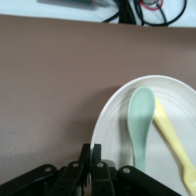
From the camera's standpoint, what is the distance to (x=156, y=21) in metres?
0.28

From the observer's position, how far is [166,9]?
29.4 cm

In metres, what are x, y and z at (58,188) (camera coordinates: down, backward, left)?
(0.050, -0.086, 0.022)

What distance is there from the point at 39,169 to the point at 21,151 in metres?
0.10

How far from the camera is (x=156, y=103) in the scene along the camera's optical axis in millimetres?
194

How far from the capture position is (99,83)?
0.23 meters

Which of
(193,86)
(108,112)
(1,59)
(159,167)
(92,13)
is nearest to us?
(108,112)

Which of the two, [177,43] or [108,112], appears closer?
[108,112]

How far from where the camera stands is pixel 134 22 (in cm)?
27.4

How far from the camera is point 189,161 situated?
19.5cm

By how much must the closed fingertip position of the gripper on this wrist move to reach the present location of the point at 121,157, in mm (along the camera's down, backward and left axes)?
(3, -12, -32)

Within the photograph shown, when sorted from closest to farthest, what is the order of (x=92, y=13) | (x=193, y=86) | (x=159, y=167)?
(x=159, y=167), (x=193, y=86), (x=92, y=13)

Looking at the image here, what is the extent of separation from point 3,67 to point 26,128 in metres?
0.09

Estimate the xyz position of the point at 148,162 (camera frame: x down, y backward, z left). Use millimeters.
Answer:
(80, -194, -63)

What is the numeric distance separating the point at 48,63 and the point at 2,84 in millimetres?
67

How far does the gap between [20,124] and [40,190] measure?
12.0 cm

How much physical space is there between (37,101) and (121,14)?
20.3 centimetres

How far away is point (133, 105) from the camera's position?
178mm

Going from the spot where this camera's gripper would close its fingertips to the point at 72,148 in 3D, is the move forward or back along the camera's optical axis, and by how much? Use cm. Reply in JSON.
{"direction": "forward", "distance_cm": 4.2}

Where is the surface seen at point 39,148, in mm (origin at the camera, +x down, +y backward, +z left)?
(64, -201, 74)

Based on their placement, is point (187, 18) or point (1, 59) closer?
point (1, 59)

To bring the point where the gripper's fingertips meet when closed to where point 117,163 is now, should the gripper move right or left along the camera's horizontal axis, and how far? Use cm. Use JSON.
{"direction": "right", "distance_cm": 2.8}

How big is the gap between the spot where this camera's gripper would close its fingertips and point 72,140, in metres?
0.05

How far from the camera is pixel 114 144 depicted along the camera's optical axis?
175 mm

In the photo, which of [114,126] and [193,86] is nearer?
[114,126]

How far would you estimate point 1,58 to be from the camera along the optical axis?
22.1 centimetres
